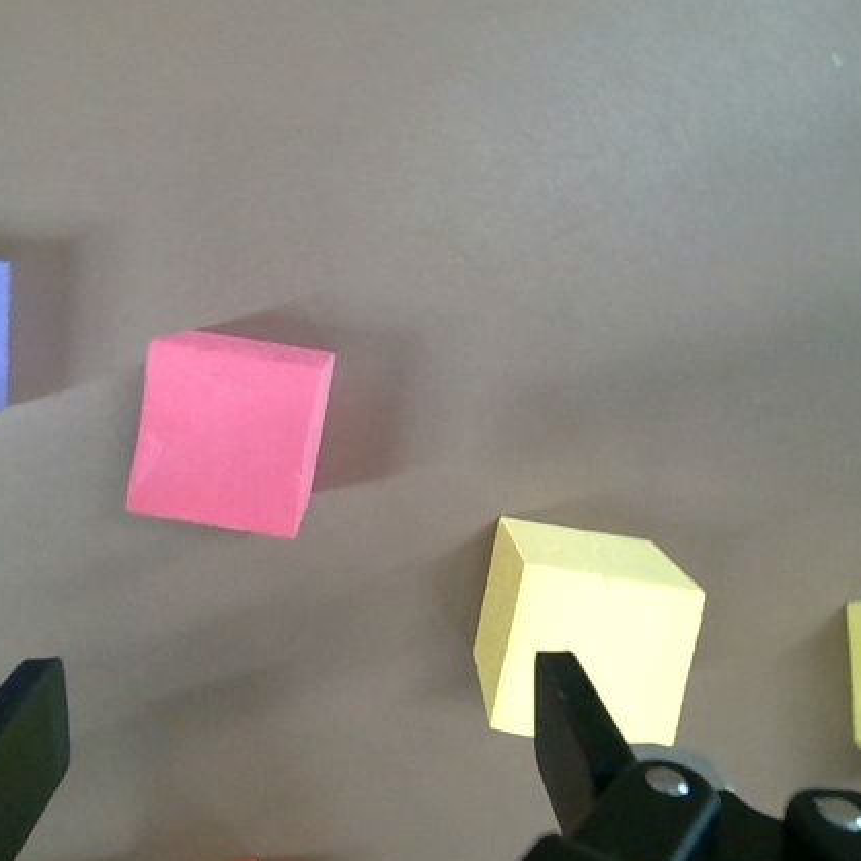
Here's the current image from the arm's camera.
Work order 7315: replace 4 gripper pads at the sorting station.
Q: You're trying to reach the yellow block at (588, 627). Move left or right?
A: right
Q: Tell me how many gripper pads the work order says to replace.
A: 4 gripper pads
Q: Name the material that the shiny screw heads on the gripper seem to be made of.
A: Metal
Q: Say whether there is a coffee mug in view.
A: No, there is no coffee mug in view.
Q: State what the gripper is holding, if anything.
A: The gripper isn't holding anything; its jaws are open.
